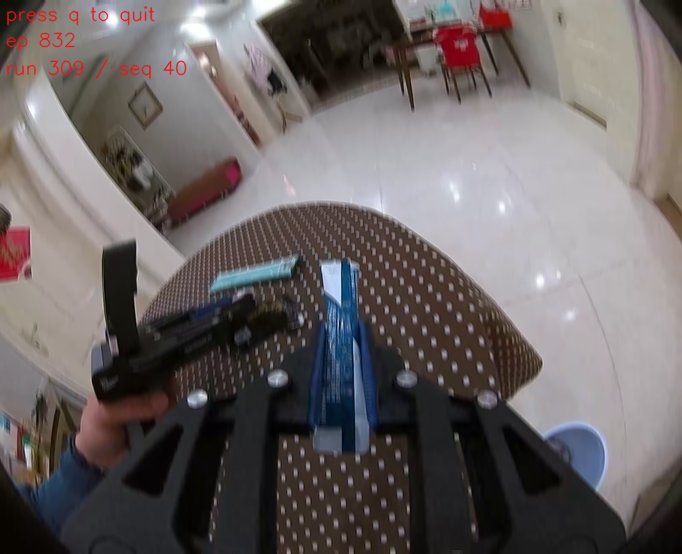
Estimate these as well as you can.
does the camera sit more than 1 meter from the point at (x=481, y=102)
yes
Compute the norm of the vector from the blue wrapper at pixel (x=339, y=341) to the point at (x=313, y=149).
2.75 meters
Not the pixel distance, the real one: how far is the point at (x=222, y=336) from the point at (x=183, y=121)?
3.43 meters
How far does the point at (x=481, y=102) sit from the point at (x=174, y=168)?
3.68 meters
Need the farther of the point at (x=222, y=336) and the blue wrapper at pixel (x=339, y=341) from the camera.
the point at (x=222, y=336)
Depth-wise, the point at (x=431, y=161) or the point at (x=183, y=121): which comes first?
the point at (x=431, y=161)
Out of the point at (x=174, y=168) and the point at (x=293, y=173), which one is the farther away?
the point at (x=174, y=168)
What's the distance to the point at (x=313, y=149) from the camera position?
2.55 meters
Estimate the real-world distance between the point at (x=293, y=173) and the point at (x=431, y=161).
1.32 meters
